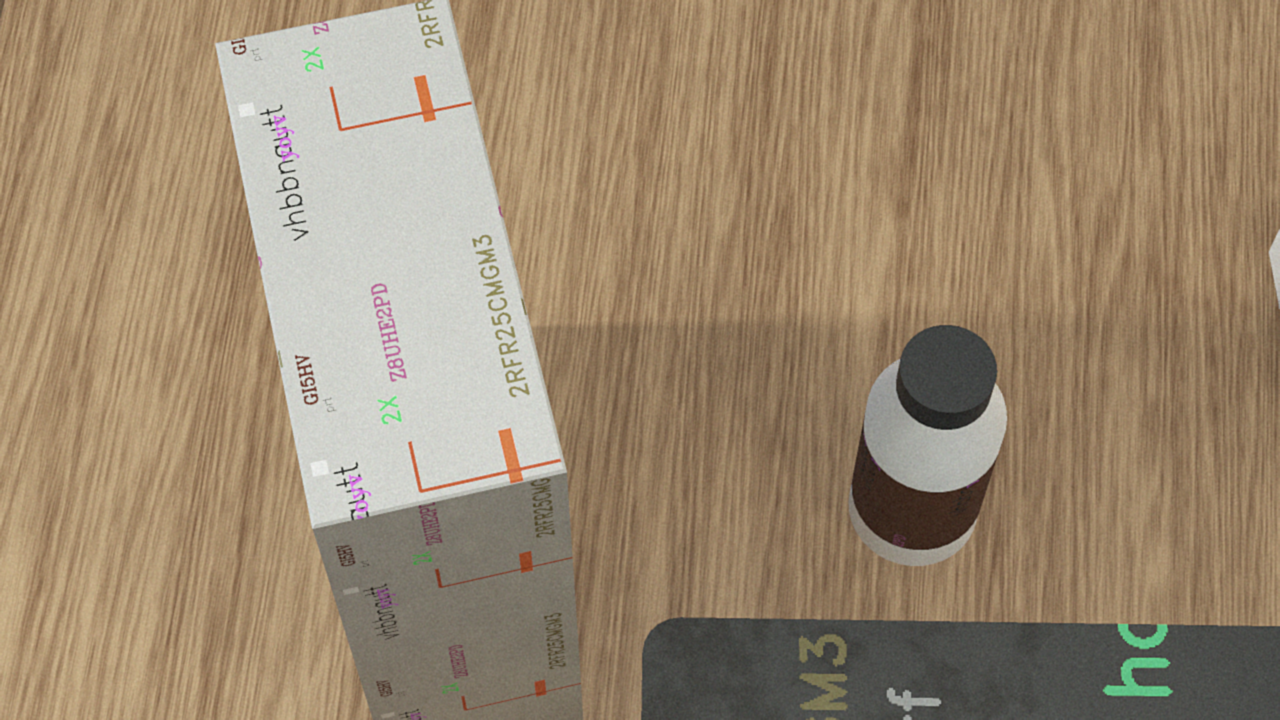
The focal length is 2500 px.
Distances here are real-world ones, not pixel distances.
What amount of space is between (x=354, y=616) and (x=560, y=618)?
7.0cm

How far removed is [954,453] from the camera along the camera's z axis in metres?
0.783

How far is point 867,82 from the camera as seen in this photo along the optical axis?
0.943 m

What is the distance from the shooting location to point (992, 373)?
2.520 feet

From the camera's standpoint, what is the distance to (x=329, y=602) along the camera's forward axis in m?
0.853

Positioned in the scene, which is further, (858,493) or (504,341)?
(858,493)

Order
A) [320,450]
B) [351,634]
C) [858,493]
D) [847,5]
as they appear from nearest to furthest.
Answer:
[320,450] < [351,634] < [858,493] < [847,5]

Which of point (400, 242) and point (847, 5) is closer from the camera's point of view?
point (400, 242)

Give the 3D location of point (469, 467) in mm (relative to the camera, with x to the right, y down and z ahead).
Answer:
(-44, 28, 645)

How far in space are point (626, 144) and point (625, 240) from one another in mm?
41

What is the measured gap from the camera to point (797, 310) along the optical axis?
2.957 ft

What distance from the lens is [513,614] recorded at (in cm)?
72.9

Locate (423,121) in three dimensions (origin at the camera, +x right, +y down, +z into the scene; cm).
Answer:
(-6.0, -6.6, 69.0)

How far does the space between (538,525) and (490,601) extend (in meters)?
0.051

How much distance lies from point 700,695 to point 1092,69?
289mm

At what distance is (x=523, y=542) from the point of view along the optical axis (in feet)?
2.235

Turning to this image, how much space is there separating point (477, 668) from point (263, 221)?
0.166 metres

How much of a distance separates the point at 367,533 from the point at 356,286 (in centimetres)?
6.7

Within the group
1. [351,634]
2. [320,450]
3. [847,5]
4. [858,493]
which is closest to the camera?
[320,450]

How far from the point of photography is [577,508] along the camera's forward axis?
0.868 meters

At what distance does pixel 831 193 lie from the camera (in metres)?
0.922

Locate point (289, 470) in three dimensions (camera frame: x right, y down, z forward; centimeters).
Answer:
(-12.2, 3.9, 87.4)

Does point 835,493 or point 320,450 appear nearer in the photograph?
point 320,450
